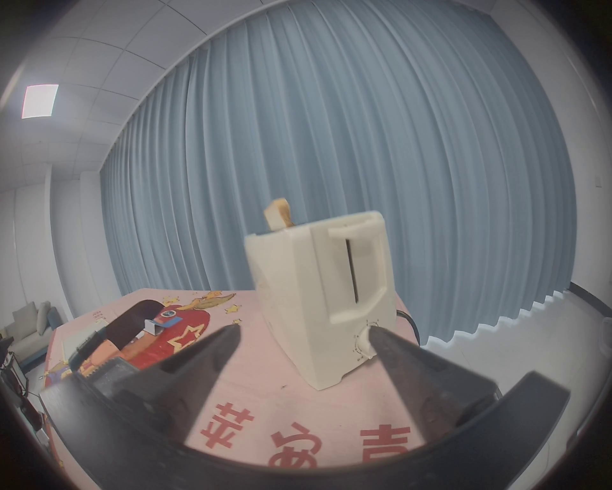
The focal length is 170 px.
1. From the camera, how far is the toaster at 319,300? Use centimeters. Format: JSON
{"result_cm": 12}
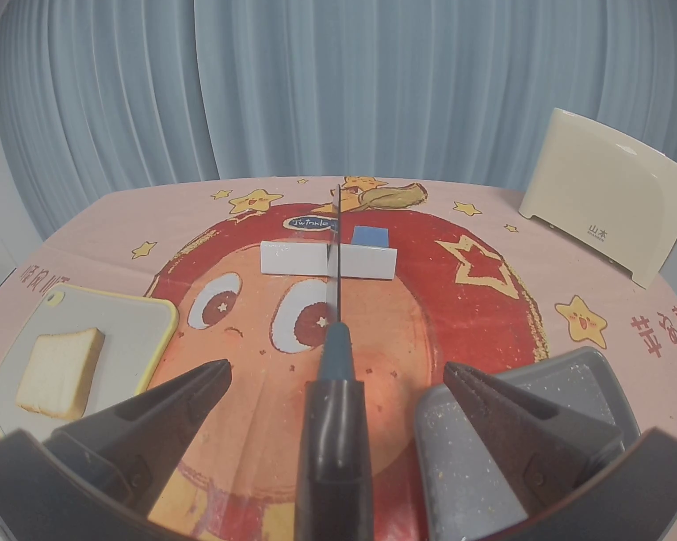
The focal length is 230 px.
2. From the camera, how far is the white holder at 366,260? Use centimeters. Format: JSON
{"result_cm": 18}
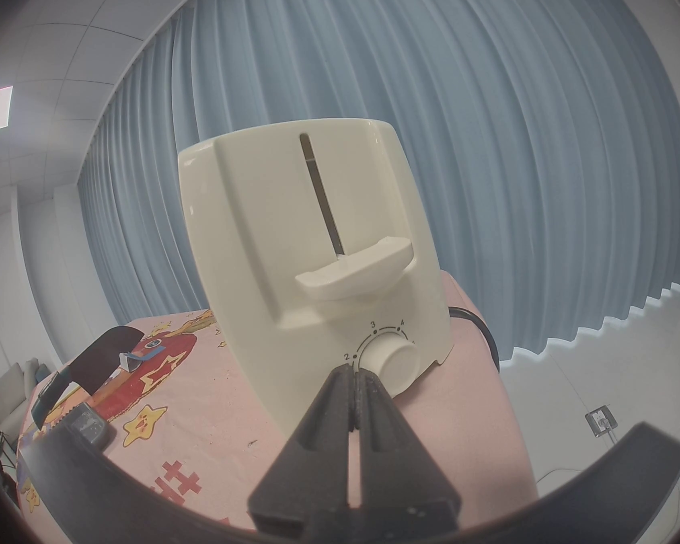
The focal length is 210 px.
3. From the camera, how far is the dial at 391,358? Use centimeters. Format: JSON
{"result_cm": 9}
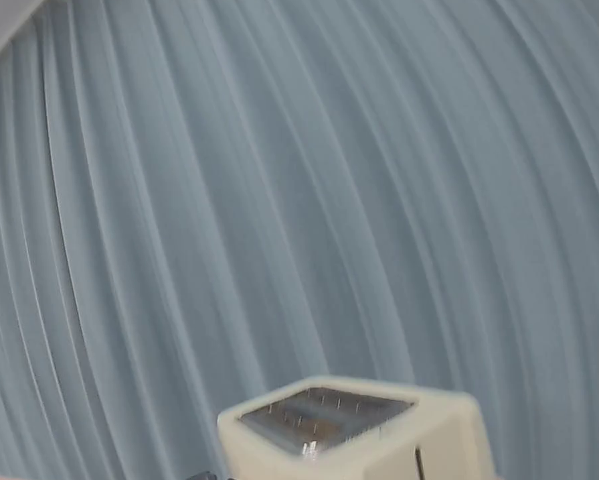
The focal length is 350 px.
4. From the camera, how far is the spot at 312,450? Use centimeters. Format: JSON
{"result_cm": 18}
